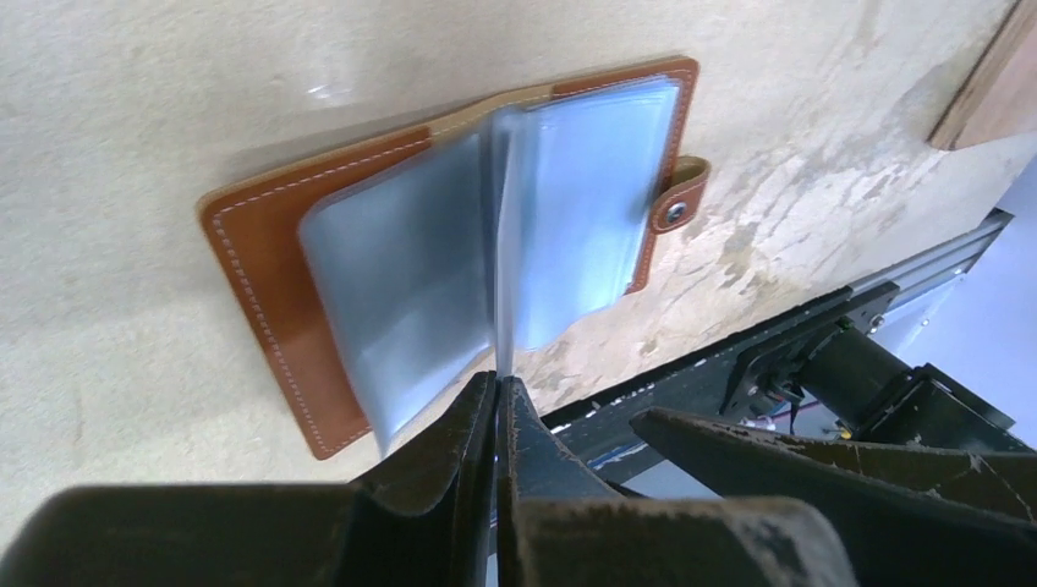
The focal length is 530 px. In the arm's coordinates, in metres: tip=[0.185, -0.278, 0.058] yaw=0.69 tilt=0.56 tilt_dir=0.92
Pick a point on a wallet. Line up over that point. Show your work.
Wallet: pixel (426, 247)
Spot straight below the gripper: (431, 294)
Gap right in the image ≈ 0.000 m
Gap up in the image ≈ 0.019 m
Image right, in the arm's axes = (cos(yaw), sin(yaw)) = (cos(0.69), sin(0.69)) = (0.771, 0.637)
Image up, in the arm's axes = (-sin(yaw), cos(yaw)) = (-0.637, 0.771)
Move = gap right × image right + gap up × image up = 0.000 × (0.771, 0.637) + 0.019 × (-0.637, 0.771) = (-0.012, 0.015) m
Target = tip + move = (0.185, -0.278) + (-0.012, 0.015) = (0.173, -0.263) m
Length of the move = √((-0.012)² + 0.015²) = 0.019 m
Lined up before the move (within 0.02 m)? 0.019 < 0.02, so yes
